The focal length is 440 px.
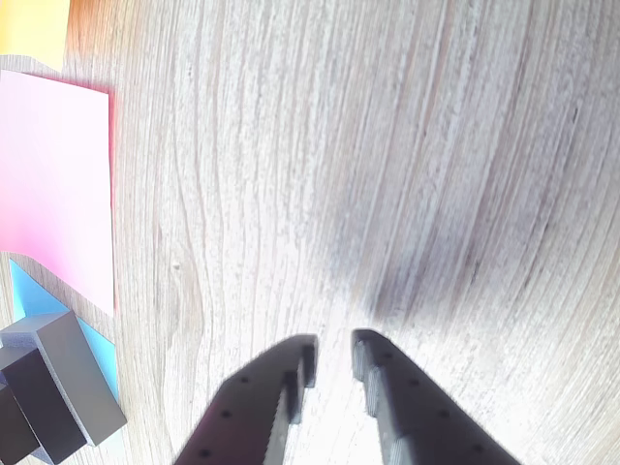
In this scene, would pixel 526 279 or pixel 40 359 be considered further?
pixel 40 359

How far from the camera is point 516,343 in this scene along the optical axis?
12.7 centimetres

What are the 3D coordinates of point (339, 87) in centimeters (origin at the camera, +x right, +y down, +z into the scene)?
(1.2, -4.0, 13.0)

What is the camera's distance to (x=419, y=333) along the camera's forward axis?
142 millimetres

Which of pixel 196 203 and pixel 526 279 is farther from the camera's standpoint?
pixel 196 203

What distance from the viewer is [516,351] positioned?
0.128 metres

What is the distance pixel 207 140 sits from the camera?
0.514 feet

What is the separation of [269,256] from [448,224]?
2.55 inches

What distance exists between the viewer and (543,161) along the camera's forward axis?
0.360ft

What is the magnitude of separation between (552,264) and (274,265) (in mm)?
96

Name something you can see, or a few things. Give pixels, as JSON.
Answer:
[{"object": "blue paper", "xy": [98, 346]}, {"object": "black block", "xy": [40, 407]}]

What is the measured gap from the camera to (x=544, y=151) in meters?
0.109

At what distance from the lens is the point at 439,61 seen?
11.5 centimetres

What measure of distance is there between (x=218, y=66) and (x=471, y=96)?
0.086 metres

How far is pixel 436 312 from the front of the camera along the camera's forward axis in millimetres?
137

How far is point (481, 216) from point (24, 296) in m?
0.305

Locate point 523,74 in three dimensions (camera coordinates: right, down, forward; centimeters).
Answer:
(6.2, -4.1, 10.5)
